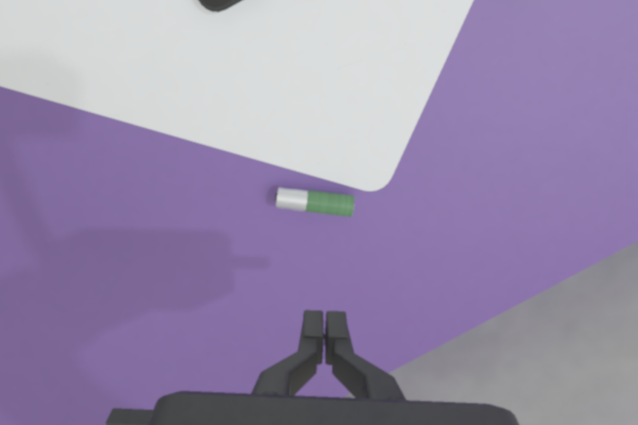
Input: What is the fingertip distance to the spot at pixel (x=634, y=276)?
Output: 0.436 metres
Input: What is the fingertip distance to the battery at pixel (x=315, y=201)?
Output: 0.111 metres
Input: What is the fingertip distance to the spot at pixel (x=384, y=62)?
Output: 0.152 metres
